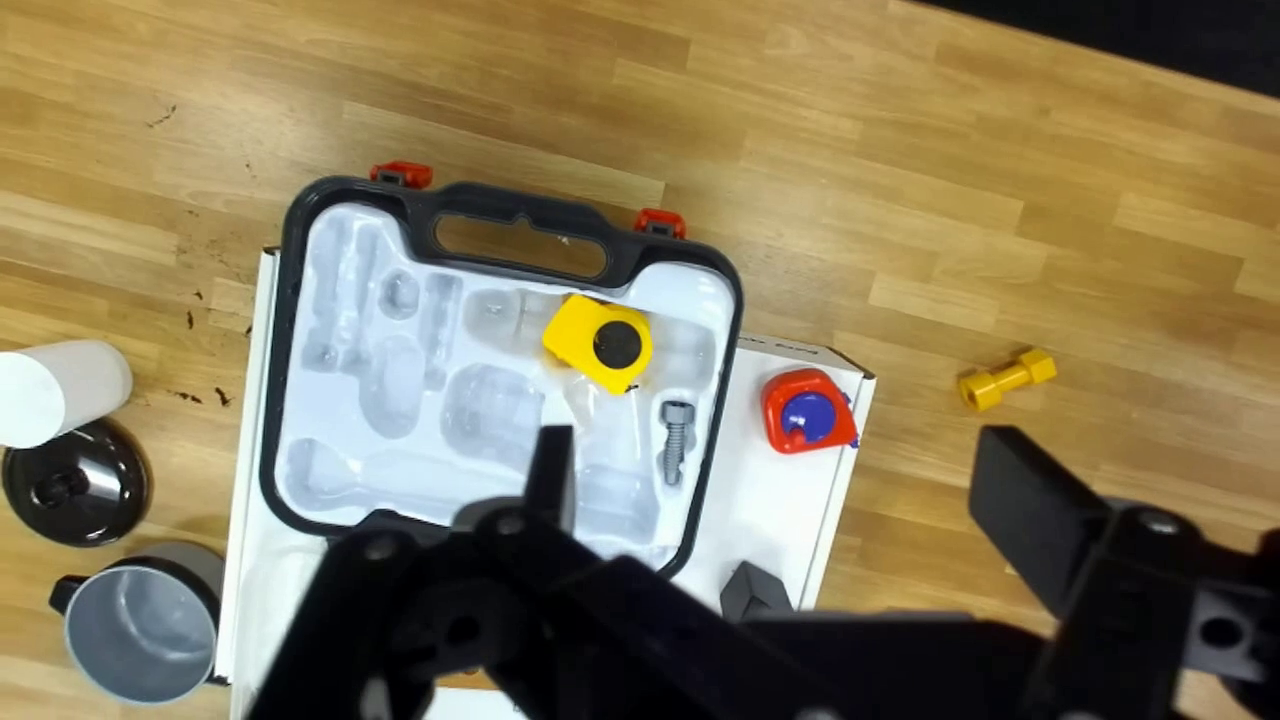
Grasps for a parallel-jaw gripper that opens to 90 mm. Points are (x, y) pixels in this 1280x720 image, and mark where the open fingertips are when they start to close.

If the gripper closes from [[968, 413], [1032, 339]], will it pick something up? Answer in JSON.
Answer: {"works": true}

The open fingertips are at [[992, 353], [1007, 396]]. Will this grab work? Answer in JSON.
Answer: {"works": true}

